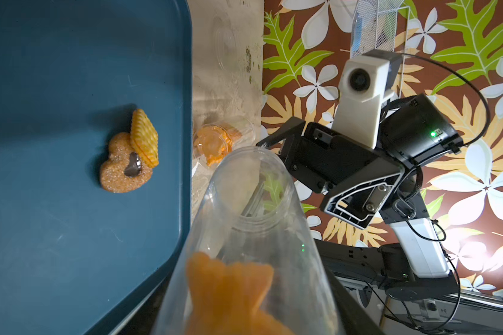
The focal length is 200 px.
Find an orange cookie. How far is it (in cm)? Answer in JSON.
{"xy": [124, 173], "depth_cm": 16.9}
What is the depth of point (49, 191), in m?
0.129
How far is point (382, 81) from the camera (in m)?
0.176
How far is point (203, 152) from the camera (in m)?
0.293
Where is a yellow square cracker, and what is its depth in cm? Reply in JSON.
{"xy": [144, 134], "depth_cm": 17.3}
